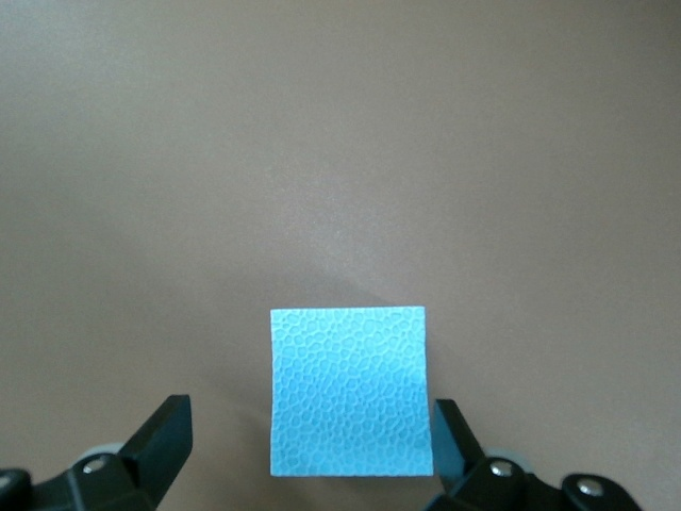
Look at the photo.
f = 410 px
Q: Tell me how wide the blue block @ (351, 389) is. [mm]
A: It's about 58 mm across.
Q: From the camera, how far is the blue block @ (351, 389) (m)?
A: The blue block @ (351, 389) sits about 0.156 m away.
